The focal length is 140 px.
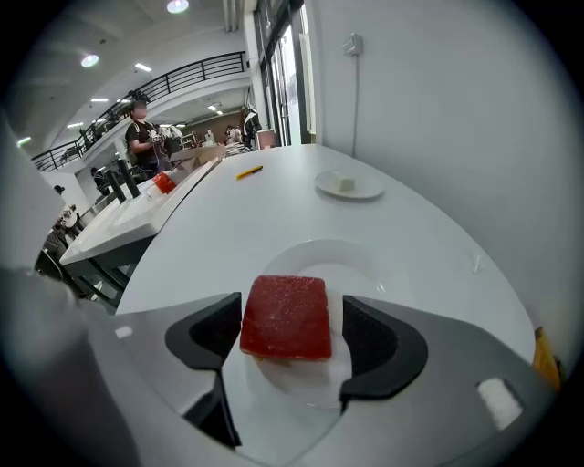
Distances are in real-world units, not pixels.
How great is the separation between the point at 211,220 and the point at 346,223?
0.781 ft

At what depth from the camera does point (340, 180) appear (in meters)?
0.25

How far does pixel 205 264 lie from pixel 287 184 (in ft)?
0.79

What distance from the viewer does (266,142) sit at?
9.369 feet

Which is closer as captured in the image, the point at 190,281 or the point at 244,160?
the point at 190,281

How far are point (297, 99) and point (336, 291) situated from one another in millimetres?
2196

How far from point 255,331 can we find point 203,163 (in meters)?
0.74

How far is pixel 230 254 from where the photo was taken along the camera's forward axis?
17.1 cm

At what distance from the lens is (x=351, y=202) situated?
0.765ft

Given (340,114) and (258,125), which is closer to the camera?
(340,114)

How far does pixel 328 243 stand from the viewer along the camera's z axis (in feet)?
0.56

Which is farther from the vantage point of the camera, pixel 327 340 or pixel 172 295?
pixel 172 295

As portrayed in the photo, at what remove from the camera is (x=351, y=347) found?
2.38 inches

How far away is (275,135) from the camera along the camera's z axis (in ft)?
9.07

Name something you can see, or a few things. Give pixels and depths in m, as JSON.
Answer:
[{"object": "white plate", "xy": [319, 259], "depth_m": 0.154}]

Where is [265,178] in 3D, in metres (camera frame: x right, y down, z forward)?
(-0.074, -0.138, 0.367)

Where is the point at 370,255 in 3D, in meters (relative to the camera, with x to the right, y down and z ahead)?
(0.093, 0.033, 0.148)

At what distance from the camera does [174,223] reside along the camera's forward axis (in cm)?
25.2
